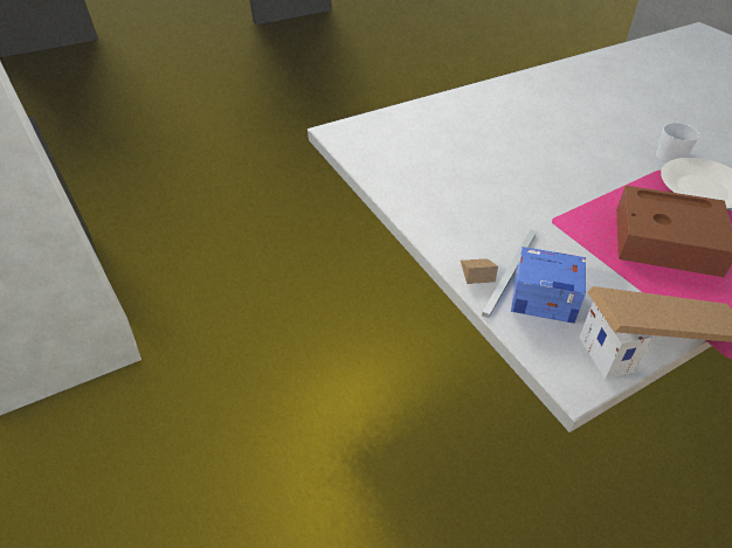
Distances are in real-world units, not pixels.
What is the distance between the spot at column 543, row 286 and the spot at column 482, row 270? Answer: 10.0 cm
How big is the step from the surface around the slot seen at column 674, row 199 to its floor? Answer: 0.7 cm
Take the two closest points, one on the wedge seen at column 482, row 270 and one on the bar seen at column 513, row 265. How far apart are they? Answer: 0.8 cm
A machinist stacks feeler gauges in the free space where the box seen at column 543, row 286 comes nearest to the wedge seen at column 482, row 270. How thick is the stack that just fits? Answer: 2.8 cm
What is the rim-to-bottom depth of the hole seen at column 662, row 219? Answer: 0.8 cm
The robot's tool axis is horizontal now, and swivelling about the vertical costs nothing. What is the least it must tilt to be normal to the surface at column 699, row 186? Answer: 90 deg
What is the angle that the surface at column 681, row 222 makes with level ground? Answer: 0 deg
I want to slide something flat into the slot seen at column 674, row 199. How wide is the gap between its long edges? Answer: 2.3 cm
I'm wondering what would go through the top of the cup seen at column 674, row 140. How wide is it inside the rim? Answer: 6.1 cm
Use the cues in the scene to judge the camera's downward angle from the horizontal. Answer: 45 deg
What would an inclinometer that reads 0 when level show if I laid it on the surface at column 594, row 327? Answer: 90 deg
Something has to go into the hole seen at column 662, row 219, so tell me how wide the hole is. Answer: 2.7 cm
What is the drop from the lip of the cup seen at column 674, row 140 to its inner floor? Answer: 4.9 cm
